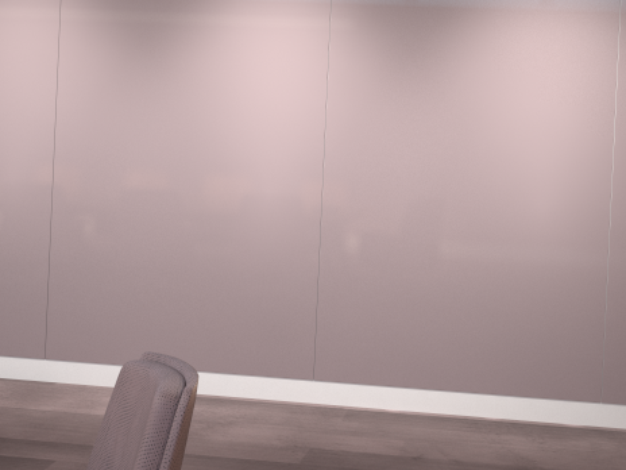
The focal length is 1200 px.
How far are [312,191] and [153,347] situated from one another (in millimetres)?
1269

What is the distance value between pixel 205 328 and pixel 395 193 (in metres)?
1.31

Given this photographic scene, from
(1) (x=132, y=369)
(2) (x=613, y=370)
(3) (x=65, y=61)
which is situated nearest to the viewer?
(1) (x=132, y=369)

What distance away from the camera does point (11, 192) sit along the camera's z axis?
22.7 feet

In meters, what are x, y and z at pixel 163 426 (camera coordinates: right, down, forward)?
(-0.33, 0.42, 2.74)

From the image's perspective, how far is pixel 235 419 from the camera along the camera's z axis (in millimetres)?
6296

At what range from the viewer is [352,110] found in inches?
256

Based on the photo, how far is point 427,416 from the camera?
6502 mm

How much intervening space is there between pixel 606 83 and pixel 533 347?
147cm

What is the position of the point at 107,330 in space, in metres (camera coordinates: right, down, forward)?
(-1.16, 0.53, 6.88)

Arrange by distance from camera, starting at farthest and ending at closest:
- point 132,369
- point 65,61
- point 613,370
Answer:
point 65,61 → point 613,370 → point 132,369

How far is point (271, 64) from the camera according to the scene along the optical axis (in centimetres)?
657

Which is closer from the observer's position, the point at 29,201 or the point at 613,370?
the point at 613,370

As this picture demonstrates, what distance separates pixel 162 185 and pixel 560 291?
2.27 meters

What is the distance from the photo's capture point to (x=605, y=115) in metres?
6.26

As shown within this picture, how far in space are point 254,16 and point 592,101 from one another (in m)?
1.90

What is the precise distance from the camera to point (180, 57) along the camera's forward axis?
262 inches

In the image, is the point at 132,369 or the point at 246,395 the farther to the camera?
the point at 246,395

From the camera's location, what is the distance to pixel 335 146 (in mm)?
6547

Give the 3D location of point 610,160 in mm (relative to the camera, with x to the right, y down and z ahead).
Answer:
(1578, -396, 6281)

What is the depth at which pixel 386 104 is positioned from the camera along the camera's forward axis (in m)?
6.47

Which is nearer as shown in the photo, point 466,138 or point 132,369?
point 132,369

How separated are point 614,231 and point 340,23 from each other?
6.07 ft
